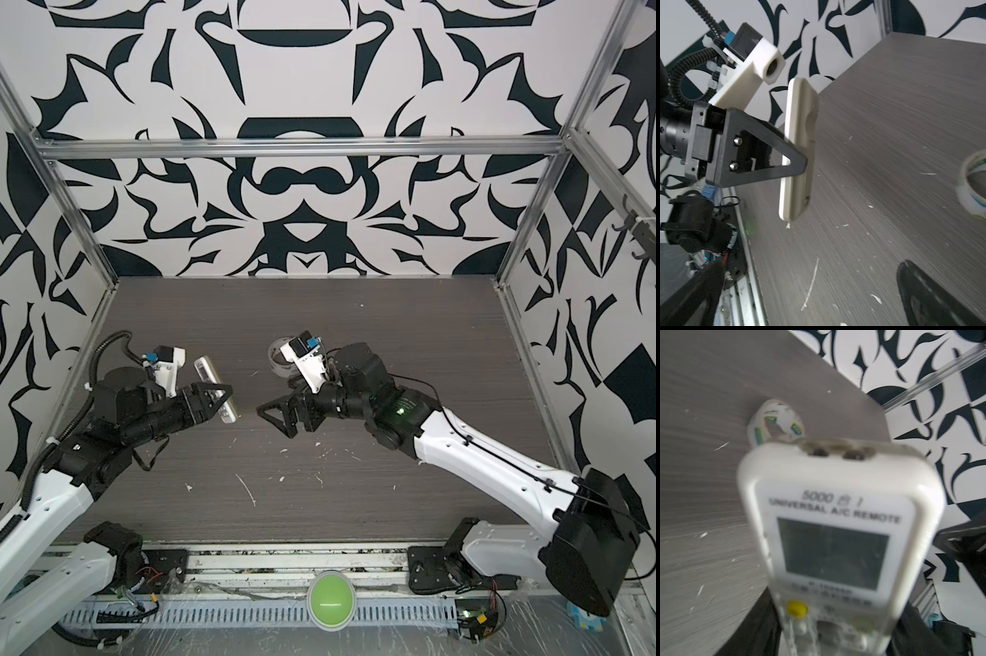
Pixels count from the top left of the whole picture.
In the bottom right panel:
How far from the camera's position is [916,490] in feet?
0.136

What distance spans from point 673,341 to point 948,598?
0.992 meters

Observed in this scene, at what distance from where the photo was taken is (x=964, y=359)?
63.4 centimetres

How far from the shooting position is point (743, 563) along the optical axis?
0.255 m

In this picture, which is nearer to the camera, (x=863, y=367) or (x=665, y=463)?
(x=665, y=463)

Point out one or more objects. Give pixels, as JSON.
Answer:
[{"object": "yellow button", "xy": [797, 609]}]

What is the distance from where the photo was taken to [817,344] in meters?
0.524

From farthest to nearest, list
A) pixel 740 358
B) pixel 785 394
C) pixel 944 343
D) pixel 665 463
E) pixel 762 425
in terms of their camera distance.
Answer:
pixel 944 343
pixel 785 394
pixel 740 358
pixel 762 425
pixel 665 463

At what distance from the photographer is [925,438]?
0.745 metres

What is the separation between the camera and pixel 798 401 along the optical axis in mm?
409

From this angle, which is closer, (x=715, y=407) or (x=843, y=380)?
(x=715, y=407)

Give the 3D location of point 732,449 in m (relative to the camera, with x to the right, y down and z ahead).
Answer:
(-0.135, -0.063, 0.279)

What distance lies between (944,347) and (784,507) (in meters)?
0.850

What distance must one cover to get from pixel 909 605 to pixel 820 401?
48.2 centimetres

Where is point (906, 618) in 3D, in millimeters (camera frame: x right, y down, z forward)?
(32, 46, 71)

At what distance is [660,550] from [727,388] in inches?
9.25

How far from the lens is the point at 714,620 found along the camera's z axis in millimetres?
221

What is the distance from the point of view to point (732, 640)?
67mm
